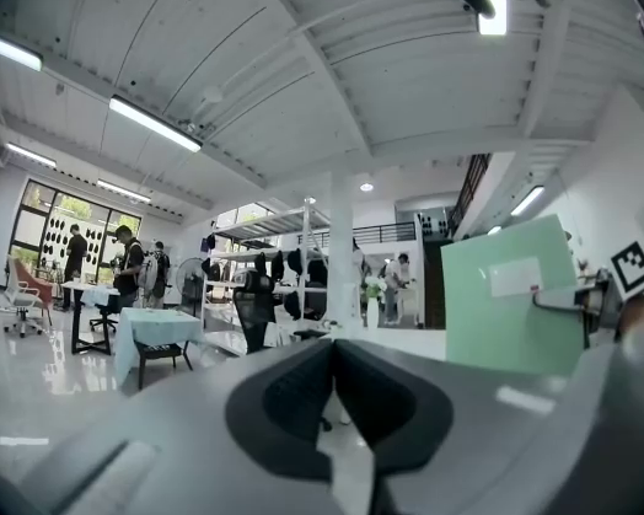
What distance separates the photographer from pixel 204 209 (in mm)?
3885

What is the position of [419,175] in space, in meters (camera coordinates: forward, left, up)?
(6.832, -4.135, 3.471)

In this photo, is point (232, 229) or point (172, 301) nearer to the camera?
point (232, 229)

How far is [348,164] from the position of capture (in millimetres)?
2308

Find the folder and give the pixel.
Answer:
(509, 295)

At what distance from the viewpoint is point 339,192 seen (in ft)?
7.42

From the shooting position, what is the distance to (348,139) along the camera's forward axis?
209.6 cm

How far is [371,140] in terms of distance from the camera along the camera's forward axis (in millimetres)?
2065

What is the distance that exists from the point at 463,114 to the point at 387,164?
1100mm

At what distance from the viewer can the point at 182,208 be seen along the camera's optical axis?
173.12 inches

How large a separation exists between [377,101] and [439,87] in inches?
25.28

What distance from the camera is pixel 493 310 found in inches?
9.41

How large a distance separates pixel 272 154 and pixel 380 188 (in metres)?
6.34

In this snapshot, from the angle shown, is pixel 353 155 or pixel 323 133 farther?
pixel 353 155

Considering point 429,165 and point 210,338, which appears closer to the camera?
point 210,338

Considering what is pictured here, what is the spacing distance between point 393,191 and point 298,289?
7198mm

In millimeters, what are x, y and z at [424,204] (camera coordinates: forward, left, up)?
(7251, -4487, 2288)

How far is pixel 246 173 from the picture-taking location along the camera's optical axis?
2707mm
